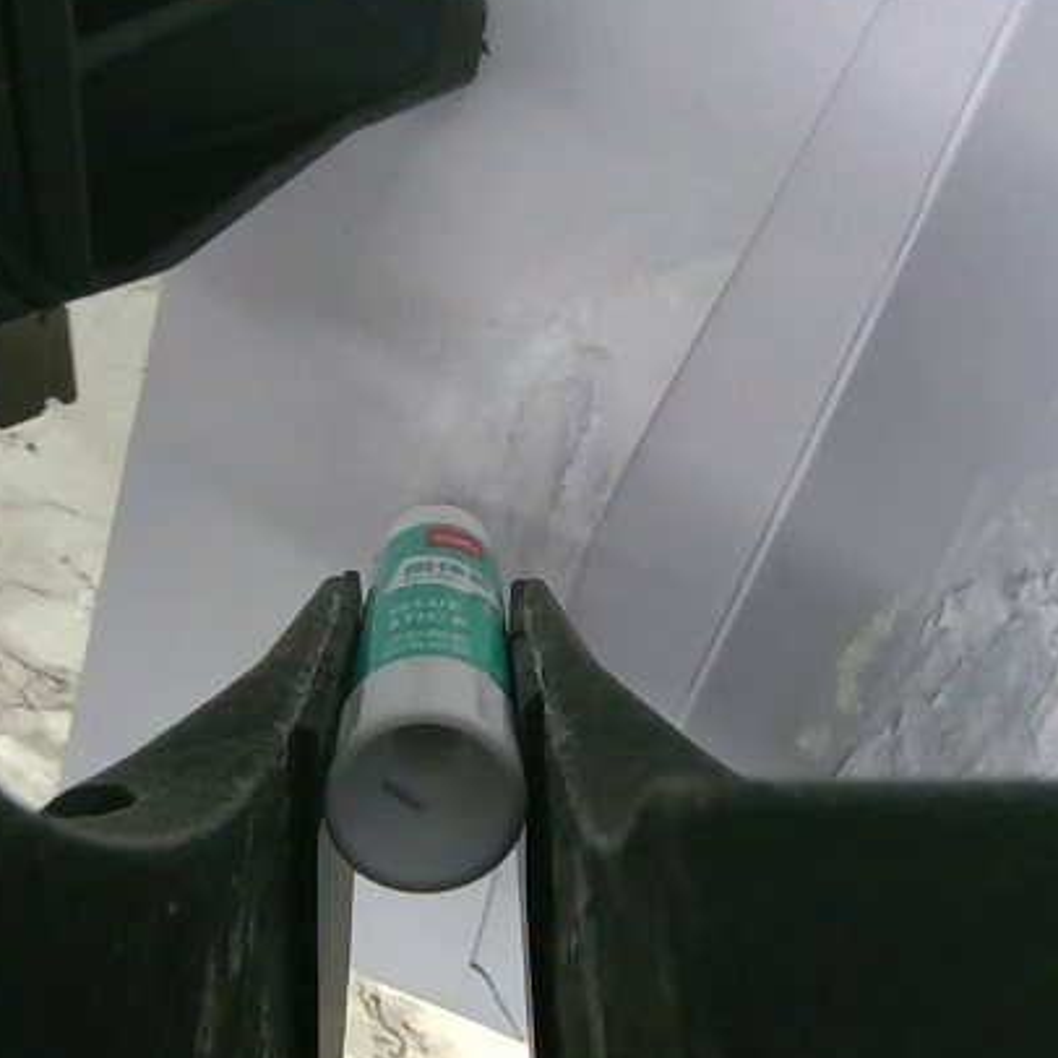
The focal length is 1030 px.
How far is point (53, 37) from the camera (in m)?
0.08
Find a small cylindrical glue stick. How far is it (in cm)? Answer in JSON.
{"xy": [426, 712], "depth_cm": 9.9}
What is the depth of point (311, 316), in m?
0.17
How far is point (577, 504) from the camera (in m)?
0.17
